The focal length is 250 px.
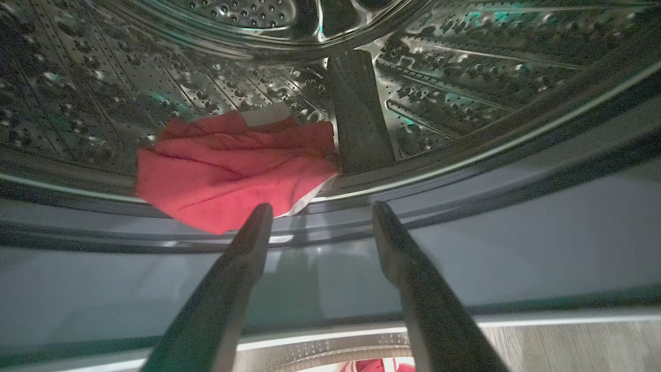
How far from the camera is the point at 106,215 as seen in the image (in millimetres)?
163

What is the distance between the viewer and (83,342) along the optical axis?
129 millimetres

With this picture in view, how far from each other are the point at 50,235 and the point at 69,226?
1.0 centimetres

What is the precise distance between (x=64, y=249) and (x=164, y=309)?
0.234ft

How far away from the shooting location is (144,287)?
0.496 feet

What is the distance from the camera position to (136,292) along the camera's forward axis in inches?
5.86

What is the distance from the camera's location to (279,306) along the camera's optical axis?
0.148 m

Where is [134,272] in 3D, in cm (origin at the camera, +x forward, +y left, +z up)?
(15.4, 12.3, -4.7)

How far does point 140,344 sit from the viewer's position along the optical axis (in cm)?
13.9

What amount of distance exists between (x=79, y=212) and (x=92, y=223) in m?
0.011

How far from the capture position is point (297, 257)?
0.506 feet

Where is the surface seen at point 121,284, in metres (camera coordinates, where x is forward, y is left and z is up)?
(0.148, 0.127, -0.054)

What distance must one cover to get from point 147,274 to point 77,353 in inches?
2.02

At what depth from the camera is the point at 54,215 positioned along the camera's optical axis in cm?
14.9
